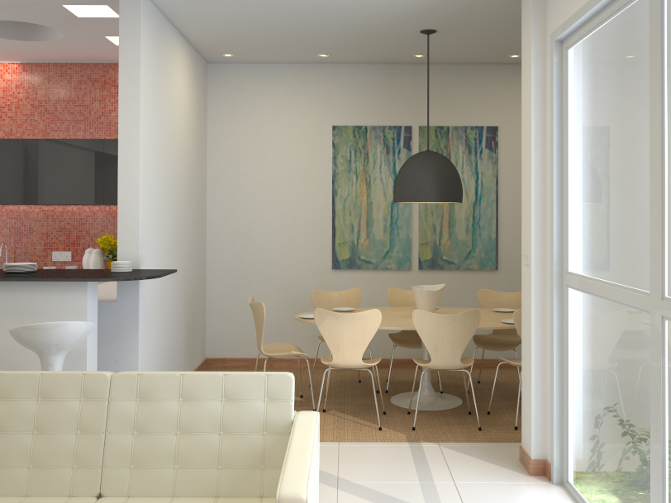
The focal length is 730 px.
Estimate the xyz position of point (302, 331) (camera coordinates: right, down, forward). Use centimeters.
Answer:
(-35, 83, 772)

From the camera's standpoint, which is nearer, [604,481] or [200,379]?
[200,379]

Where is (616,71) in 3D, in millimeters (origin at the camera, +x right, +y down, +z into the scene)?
(1361, -870, 3471)

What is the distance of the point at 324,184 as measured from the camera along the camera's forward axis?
25.0 feet

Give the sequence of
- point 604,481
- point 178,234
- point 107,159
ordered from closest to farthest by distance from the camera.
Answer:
1. point 604,481
2. point 178,234
3. point 107,159

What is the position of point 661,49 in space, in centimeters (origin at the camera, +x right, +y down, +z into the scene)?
(135, -83, 295)

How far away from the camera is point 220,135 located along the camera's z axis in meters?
7.62

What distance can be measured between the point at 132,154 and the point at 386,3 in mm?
2179

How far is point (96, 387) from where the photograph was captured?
10.4ft

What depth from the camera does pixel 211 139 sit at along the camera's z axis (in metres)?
7.63

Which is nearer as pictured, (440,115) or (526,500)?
(526,500)

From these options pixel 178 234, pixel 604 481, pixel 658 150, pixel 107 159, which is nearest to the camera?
pixel 658 150

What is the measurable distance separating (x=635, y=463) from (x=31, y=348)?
10.4 feet

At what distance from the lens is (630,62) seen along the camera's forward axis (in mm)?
3295

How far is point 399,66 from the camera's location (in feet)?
24.8

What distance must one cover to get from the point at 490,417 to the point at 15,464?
150 inches

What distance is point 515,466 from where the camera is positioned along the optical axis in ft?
15.6

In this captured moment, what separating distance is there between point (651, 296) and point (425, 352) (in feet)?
11.1

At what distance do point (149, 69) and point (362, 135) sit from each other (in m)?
2.79

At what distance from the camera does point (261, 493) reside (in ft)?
10.1

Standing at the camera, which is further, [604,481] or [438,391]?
[438,391]

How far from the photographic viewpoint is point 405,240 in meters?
7.64

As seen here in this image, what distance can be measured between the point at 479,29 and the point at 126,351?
386 centimetres
